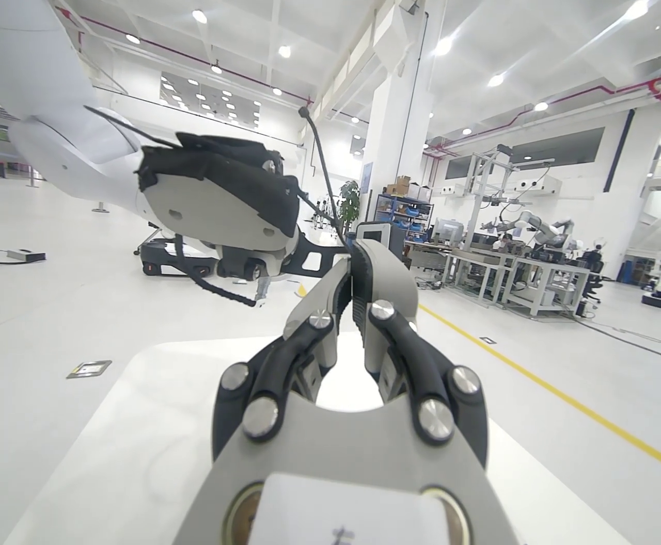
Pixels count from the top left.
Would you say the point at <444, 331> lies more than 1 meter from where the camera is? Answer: yes
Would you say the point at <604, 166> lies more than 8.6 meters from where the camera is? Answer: no
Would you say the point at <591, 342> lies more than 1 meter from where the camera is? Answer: yes
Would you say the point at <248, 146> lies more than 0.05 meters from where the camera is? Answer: yes
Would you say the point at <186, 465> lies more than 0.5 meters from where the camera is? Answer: no
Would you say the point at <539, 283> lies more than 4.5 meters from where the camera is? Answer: no
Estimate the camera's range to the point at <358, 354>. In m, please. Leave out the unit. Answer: 0.56
